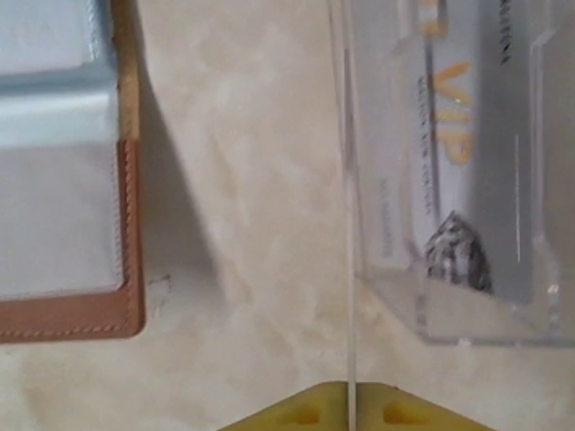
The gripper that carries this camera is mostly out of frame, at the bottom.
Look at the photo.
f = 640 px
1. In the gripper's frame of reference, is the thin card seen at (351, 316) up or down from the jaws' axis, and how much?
Down by 6.4 cm.
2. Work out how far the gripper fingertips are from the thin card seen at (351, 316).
Roughly 12.4 cm.
